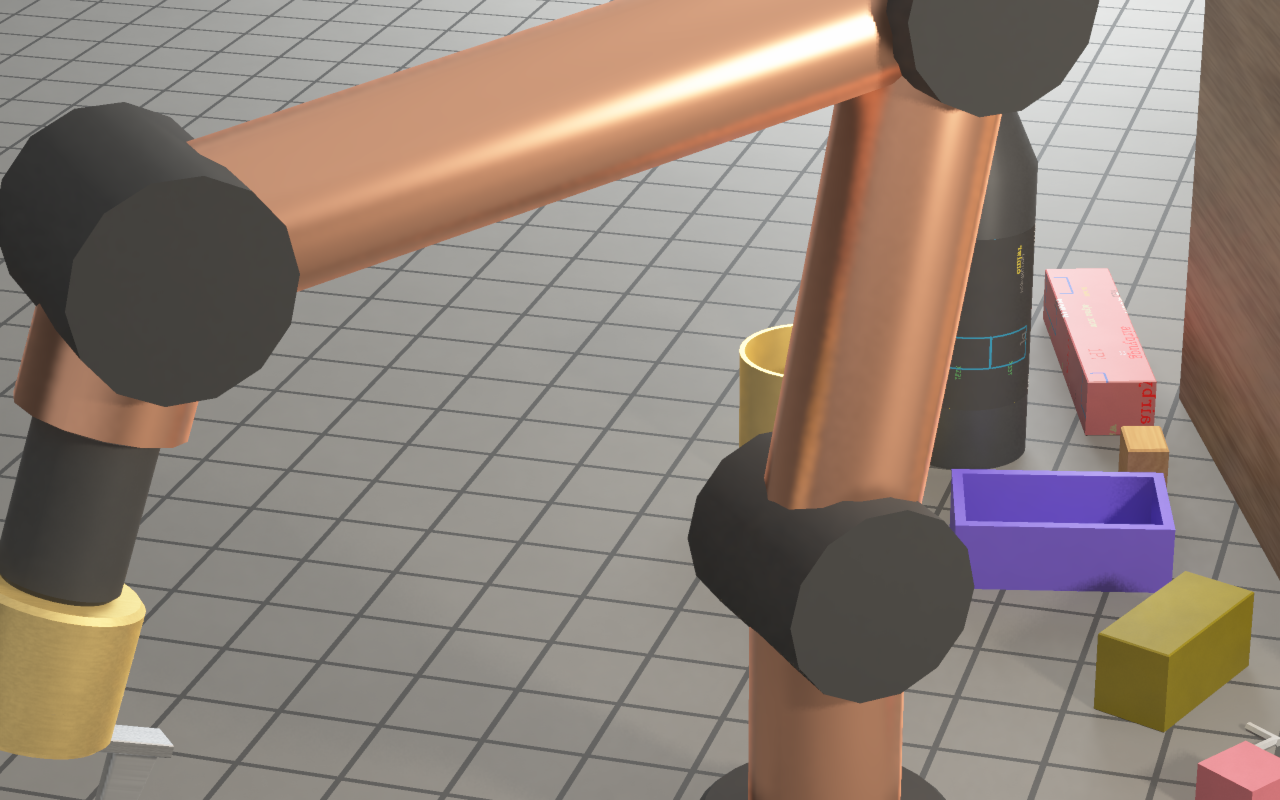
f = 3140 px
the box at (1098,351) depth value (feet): 7
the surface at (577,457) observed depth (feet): 6
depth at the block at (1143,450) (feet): 6
